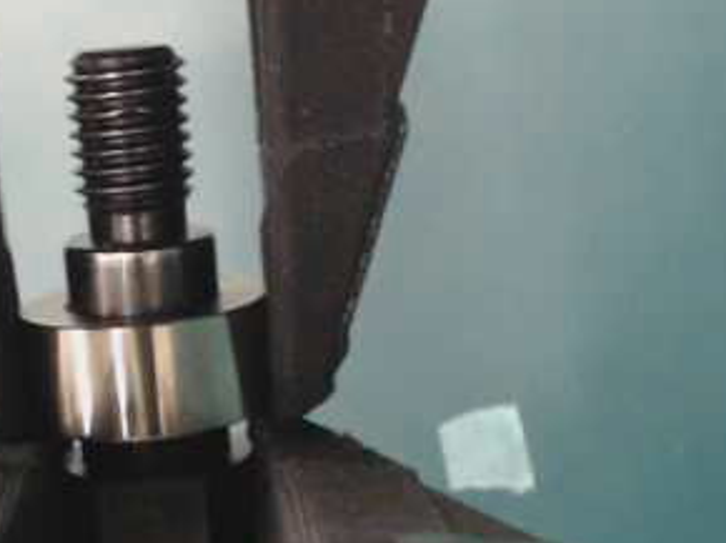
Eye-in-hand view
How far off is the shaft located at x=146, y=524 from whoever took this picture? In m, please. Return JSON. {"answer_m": 0.147}
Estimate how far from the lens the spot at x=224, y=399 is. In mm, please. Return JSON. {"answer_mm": 143}
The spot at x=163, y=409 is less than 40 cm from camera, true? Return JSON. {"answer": true}
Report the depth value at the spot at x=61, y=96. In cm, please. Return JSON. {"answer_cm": 26.0}
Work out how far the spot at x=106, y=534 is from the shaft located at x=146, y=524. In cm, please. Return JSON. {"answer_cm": 0.4}
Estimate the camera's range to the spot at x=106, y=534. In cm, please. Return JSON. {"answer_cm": 14.8}
